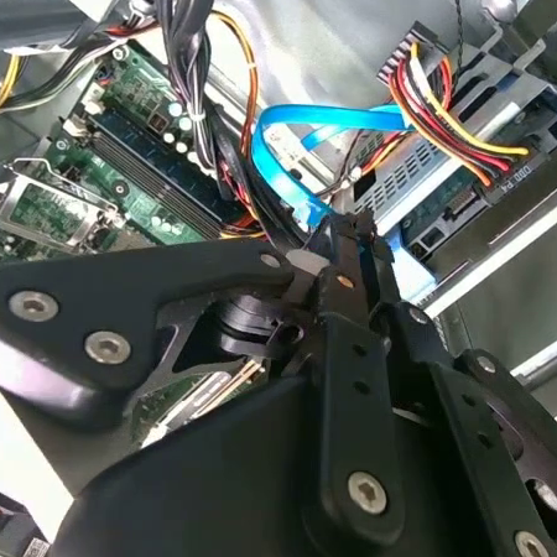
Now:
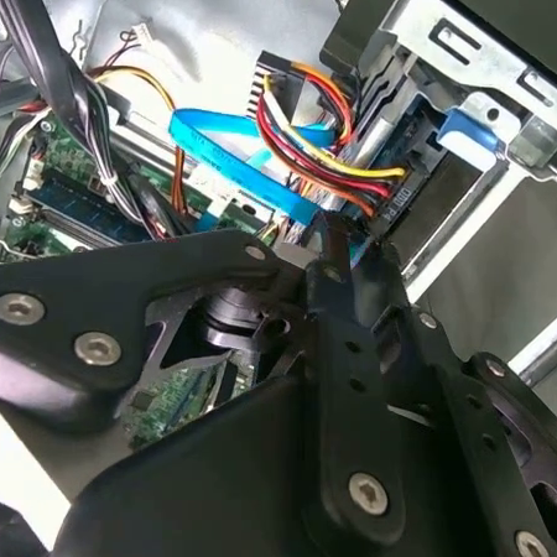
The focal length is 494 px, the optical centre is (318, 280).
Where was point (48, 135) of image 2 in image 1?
[117, 63]
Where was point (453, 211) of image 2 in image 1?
[551, 193]
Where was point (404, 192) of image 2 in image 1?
[525, 169]
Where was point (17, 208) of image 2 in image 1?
[72, 130]
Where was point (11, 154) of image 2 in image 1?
[73, 75]
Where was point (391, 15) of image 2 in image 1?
out of view
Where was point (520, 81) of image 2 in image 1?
out of view
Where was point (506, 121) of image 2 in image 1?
out of view
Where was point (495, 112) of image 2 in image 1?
out of view
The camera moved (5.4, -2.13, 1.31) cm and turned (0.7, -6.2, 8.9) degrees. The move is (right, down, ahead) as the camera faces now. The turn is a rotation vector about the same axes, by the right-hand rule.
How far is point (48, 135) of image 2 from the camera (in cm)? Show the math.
Match in image 1: (117, 63)
Lens distortion: small
Corrected for the turn = (117, 63) rotated by (-0.7, 6.2, -8.9) degrees = (149, 107)
Shift in x = 149 - 48 = 101 px
Pixels from centre = 149 - 318 = -169 px
Depth = (focal length * move right - pixels from centre * move ahead) / shift = (494 * 5.4 - (-169) * 1.31) / 101 = (2667.6 - (-221.39)) / 101 = 2888.99 / 101 = 28.6 cm
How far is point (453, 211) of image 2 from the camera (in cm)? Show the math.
Match in image 1: (551, 193)
Lens distortion: small
Corrected for the turn = (551, 193) rotated by (-0.7, 6.2, -8.9) degrees = (602, 153)
Shift in x = 602 - 453 = 149 px
Pixels from centre = 602 - 318 = 284 px
Depth = (focal length * move right - pixels from centre * move ahead) / shift = (494 * 5.4 - 284 * 1.31) / 149 = (2667.6 - 372.04) / 149 = 2295.56 / 149 = 15.4 cm
